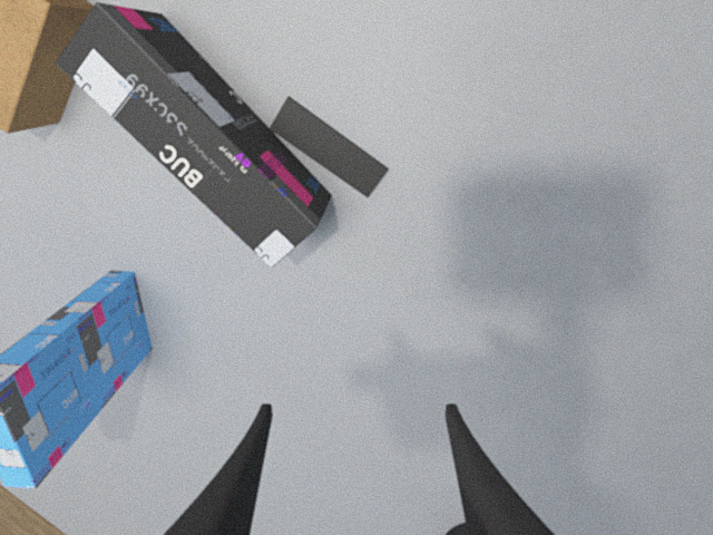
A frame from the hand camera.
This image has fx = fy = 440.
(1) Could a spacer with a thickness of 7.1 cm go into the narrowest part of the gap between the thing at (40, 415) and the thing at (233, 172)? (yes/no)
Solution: Yes
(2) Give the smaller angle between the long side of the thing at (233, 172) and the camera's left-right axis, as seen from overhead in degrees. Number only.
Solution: 48
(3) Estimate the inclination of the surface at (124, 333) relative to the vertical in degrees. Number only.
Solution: 0
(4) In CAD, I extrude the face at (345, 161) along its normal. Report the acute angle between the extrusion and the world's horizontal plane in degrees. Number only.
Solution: 90
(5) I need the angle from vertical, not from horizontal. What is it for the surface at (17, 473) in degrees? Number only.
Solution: 90
